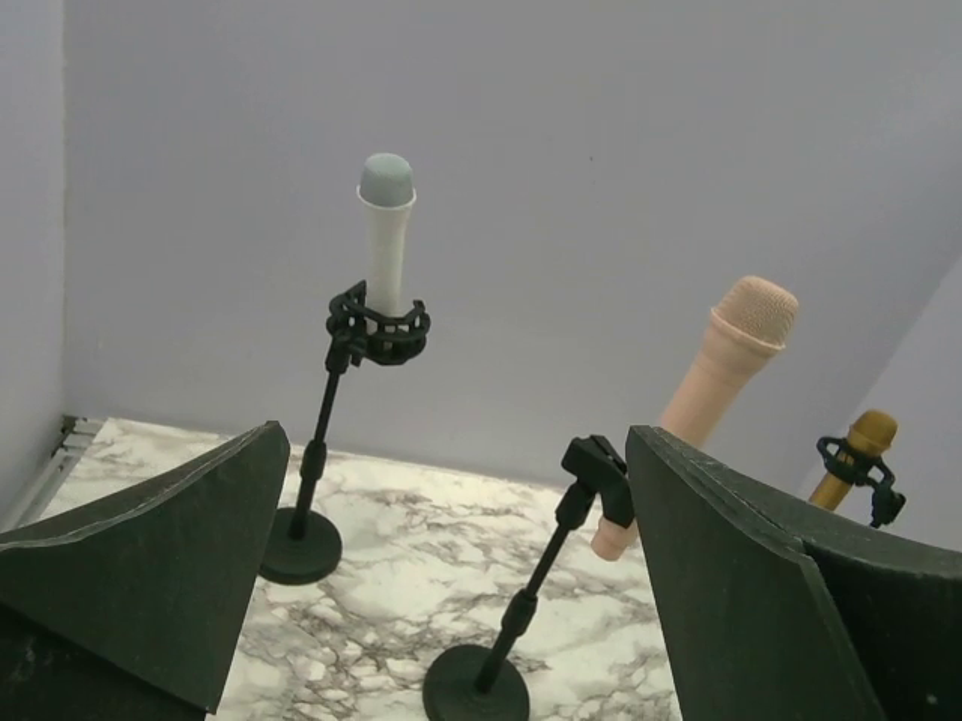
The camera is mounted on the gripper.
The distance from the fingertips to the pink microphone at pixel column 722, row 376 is 27.7 centimeters.
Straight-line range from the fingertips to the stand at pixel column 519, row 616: 43.3 centimeters.
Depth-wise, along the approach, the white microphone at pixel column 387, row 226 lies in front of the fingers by 34.0 centimeters.
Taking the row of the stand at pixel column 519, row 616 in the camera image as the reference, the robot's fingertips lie above it.
